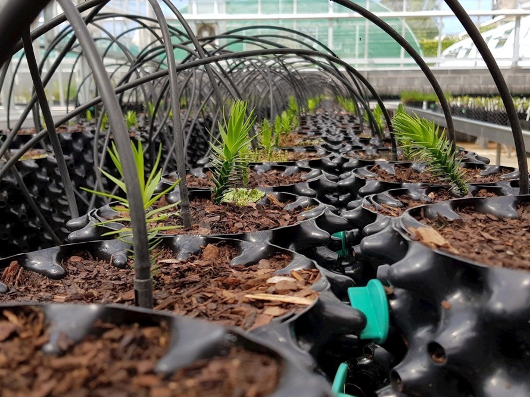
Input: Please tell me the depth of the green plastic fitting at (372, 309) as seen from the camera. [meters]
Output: 0.49 meters
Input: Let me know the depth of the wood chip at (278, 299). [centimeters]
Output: 43 centimeters
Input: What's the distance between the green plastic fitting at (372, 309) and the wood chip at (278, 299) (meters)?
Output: 0.09 meters
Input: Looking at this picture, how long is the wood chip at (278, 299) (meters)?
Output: 0.04 meters
